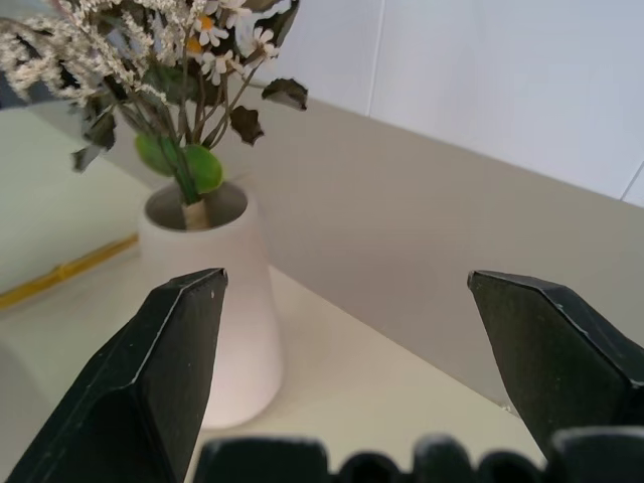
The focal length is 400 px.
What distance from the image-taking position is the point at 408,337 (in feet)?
1.102

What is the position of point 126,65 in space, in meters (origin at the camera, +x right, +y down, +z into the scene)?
(-0.077, -0.071, 0.158)

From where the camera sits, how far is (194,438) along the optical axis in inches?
2.95

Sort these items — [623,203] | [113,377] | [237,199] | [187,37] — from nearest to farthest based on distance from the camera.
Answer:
[113,377], [187,37], [237,199], [623,203]

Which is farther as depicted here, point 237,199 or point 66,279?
point 66,279

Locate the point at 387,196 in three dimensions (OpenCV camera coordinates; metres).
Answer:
(0.090, -0.056, 0.504)

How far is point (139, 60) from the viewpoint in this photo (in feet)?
0.511

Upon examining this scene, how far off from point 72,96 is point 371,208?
37.5 centimetres

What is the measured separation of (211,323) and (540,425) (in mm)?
71

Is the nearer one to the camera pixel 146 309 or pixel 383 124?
pixel 146 309

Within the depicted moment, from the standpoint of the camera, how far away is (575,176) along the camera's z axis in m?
0.462

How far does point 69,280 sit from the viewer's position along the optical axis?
354 mm

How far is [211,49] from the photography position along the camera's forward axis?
0.535ft

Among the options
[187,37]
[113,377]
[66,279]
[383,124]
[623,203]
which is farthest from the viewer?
[383,124]

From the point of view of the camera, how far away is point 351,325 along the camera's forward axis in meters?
0.339

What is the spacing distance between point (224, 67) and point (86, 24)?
0.053 metres

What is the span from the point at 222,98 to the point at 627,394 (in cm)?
17.3

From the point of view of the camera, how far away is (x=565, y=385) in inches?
2.70

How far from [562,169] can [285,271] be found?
13.88 inches

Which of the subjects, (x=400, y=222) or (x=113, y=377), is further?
(x=400, y=222)

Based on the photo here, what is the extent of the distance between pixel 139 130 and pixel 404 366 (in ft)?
0.818

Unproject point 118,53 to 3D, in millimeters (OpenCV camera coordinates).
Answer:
(-78, -74, 155)

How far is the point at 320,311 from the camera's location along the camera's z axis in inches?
13.72
